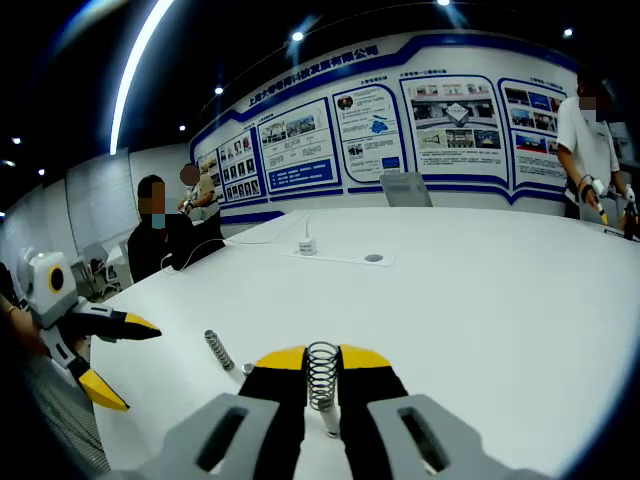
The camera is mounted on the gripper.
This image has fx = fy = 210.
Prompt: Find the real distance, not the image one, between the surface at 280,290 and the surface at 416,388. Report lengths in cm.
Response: 29.2 centimeters

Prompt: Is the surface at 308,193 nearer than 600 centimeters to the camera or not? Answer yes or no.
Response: yes

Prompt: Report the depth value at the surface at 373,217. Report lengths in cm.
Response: 82.6 centimeters

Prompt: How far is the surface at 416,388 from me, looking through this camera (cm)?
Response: 15.4 centimeters

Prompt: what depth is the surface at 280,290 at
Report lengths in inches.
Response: 15.2 inches

